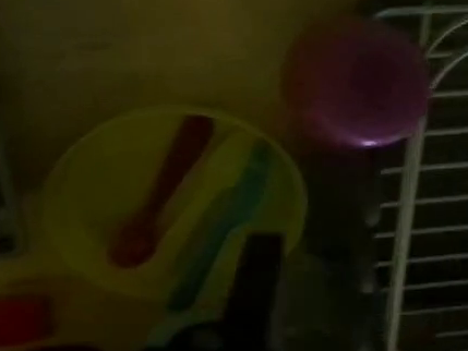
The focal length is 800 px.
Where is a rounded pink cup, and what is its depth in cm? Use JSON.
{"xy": [357, 84], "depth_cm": 38.8}
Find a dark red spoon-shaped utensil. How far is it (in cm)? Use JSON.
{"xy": [148, 213], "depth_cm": 58.5}
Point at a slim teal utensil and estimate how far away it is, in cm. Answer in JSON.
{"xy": [228, 221], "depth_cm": 59.6}
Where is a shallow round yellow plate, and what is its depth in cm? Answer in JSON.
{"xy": [72, 208], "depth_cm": 57.3}
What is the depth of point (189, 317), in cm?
64.4
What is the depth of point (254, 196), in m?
0.59
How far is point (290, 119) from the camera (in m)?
0.56
